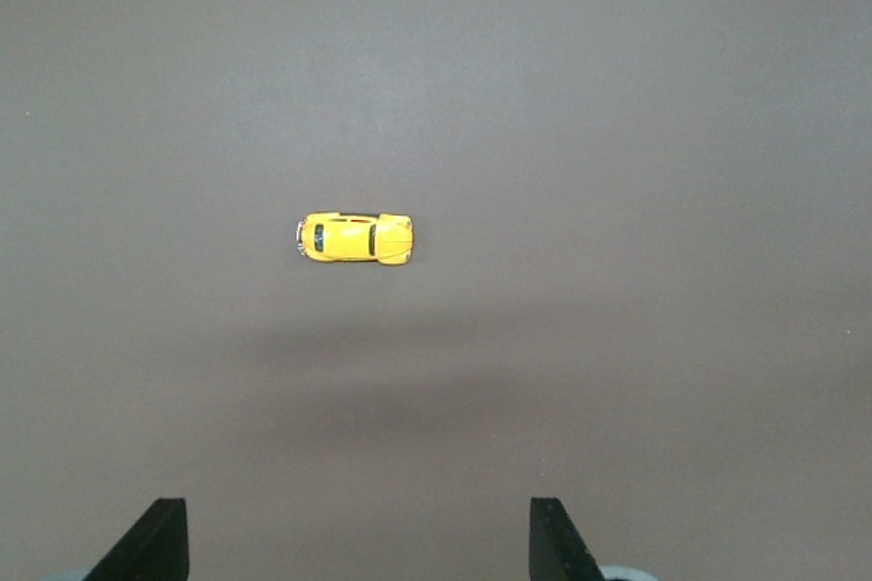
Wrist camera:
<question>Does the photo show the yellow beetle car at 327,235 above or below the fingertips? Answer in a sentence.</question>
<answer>In the photo, the yellow beetle car at 327,235 is above the fingertips.</answer>
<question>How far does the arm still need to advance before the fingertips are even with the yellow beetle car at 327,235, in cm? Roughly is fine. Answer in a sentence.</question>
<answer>To be level with the yellow beetle car at 327,235, the gripper must still advance 39 centimeters.</answer>
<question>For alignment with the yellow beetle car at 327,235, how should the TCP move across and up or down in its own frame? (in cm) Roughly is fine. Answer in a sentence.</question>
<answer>To center the yellow beetle car at 327,235 on the tool axis, the gripper moves 6 centimeters left and 8 centimeters up.</answer>
